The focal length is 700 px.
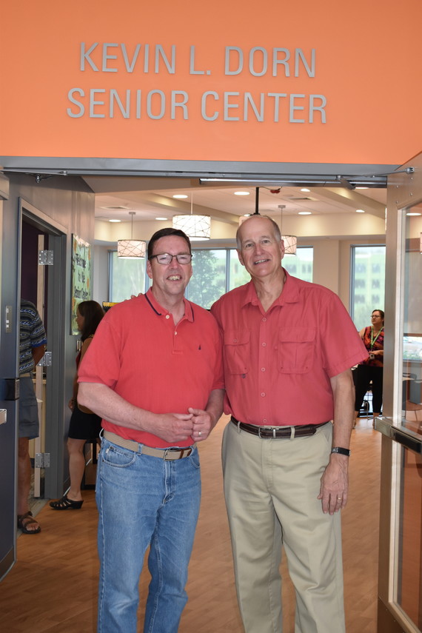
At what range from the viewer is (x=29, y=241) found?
28.4 ft

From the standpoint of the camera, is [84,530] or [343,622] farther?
[84,530]

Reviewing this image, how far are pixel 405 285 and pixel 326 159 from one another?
2.17 feet

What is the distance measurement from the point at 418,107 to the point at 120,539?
2.22 metres

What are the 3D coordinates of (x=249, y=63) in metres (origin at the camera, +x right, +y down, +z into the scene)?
(0.17, -1.12, 3.10)

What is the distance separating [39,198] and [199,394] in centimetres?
279

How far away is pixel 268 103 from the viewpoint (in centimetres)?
312

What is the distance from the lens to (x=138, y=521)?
8.15ft

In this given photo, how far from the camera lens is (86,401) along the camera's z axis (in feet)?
8.21

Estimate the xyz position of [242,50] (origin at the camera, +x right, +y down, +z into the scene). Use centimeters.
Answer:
(14, -118, 310)

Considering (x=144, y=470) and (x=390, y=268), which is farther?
(x=390, y=268)

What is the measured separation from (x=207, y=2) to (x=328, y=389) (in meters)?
1.78

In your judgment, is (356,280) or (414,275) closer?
(414,275)

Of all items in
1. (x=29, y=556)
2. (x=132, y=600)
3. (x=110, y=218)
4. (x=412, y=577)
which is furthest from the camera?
(x=110, y=218)

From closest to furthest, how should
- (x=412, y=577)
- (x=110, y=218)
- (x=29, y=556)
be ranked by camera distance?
1. (x=412, y=577)
2. (x=29, y=556)
3. (x=110, y=218)

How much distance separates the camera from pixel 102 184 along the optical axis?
696cm

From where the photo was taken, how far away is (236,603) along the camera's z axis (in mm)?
3781

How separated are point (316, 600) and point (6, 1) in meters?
2.81

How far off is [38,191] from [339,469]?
3.14 metres

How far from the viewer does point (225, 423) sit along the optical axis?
11.1 meters

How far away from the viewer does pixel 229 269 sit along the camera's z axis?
1617 cm

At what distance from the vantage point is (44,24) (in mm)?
3082

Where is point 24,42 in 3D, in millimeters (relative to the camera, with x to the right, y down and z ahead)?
(-824, -1208, 3080)
